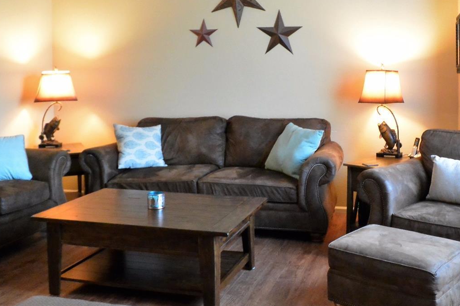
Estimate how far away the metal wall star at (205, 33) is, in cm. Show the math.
Endpoints: (189, 30), (217, 30)
Physical span: about 27.6 cm
Span in pixels = 217 - 189 = 28 px
Focal length: about 510 px
Distance from the camera = focal length * physical span / span in pixels = 510 * 27.6 / 28 = 502.7 cm
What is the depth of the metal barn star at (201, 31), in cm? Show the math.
Endpoints: (189, 30), (217, 30)
Physical span: about 27.7 cm
Span in pixels = 217 - 189 = 28 px
Distance from the camera = focal length * physical span / span in pixels = 510 * 27.7 / 28 = 504.5 cm
